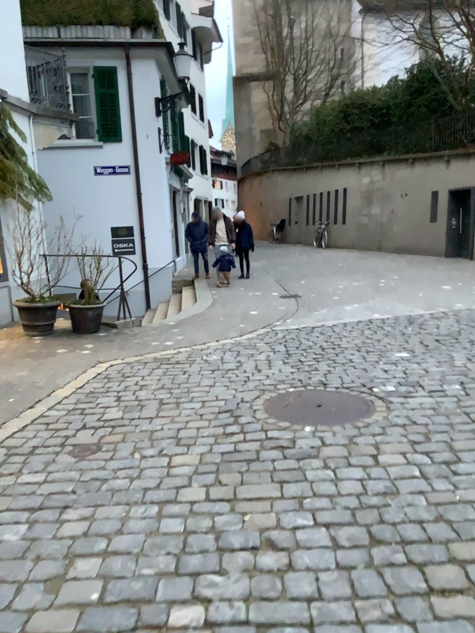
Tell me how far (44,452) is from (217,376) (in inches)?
69.8

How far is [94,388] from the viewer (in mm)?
4336

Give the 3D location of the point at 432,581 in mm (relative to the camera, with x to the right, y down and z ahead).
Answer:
(691, 955, 1836)

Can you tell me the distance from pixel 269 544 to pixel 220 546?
20 centimetres

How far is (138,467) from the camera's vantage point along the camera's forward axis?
2820mm

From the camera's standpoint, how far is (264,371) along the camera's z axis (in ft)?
15.1

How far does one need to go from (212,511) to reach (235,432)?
2.98ft

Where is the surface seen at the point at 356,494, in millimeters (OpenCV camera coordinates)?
(555, 858, 2420)

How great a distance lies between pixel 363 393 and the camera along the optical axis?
3.85 meters

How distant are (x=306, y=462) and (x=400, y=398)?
1.22 metres

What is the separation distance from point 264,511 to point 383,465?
2.43ft

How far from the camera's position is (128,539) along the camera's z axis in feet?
7.11

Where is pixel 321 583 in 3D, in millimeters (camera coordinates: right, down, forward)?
(302, 971, 1849)

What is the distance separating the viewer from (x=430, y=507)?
2281 millimetres

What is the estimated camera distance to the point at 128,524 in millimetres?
2277

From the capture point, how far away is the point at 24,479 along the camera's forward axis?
108 inches

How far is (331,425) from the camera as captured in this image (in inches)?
128
